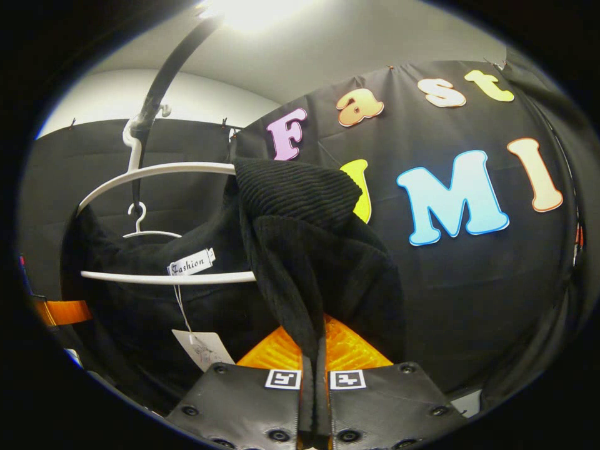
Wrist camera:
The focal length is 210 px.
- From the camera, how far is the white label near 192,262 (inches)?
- Roughly 5.7 inches.
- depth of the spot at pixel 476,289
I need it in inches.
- Roughly 16.6 inches.
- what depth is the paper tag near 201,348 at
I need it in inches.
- Roughly 5.2 inches.
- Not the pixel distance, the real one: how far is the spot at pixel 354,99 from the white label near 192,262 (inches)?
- Roughly 41.9 inches.
